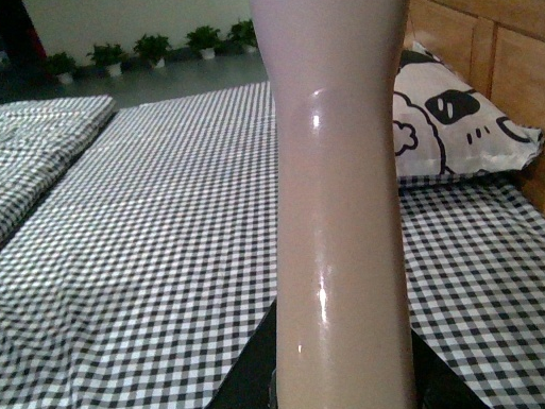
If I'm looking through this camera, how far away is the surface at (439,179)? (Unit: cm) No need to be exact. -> 81
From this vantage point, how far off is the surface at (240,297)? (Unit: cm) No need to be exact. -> 66
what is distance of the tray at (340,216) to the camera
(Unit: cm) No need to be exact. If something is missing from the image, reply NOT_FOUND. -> NOT_FOUND
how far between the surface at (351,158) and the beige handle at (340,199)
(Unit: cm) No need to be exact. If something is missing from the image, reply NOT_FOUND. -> 1
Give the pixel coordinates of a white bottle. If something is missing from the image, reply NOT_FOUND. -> NOT_FOUND
